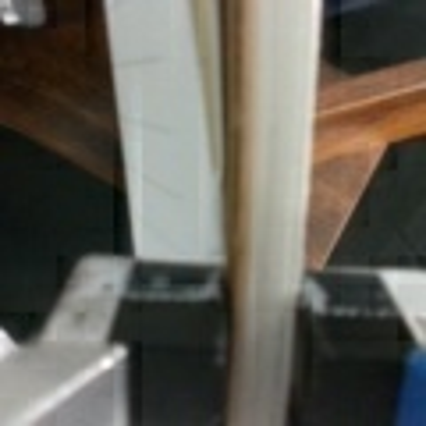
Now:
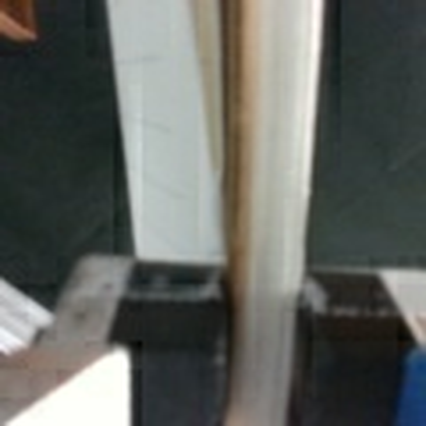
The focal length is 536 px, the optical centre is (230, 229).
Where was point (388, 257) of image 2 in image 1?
out of view
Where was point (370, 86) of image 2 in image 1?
out of view
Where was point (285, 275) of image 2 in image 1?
moved
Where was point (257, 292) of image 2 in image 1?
moved
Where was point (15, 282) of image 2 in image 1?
out of view
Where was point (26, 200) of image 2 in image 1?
out of view
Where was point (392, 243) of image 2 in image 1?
out of view
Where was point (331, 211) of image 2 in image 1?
out of view
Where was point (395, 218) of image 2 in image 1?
out of view
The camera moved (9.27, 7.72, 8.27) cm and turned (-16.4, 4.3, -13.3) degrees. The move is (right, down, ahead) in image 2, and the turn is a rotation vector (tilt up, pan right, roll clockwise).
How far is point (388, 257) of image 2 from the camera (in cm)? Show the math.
Same point in image 1: out of view, so can't triangulate
Depth by eye: about 65.5 cm
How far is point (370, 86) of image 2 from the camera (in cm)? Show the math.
Same point in image 1: out of view, so can't triangulate
Depth by eye: about 54.9 cm
